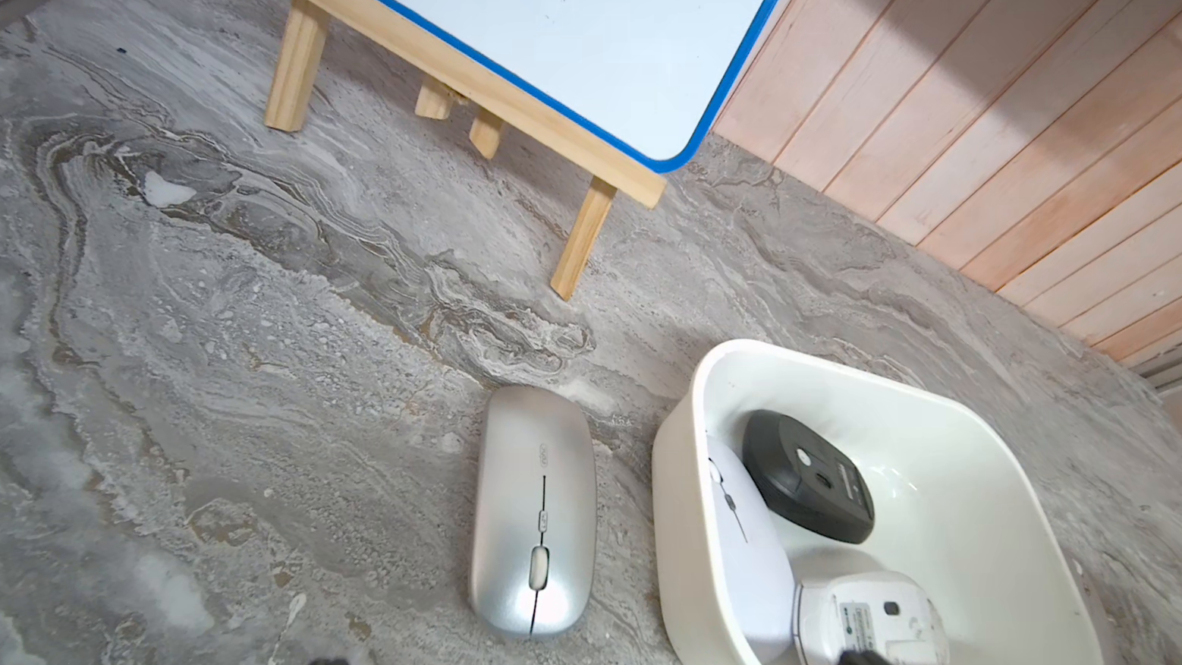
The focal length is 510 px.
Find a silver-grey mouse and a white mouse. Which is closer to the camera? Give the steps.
Silver-grey mouse: at (532, 564), depth ≈ 21.2 cm
White mouse: at (755, 560), depth ≈ 25.2 cm
Depths: 21.2 < 25.2
Answer: silver-grey mouse
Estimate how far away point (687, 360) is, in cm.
33.3
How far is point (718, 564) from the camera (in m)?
0.20
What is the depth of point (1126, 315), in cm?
61.4
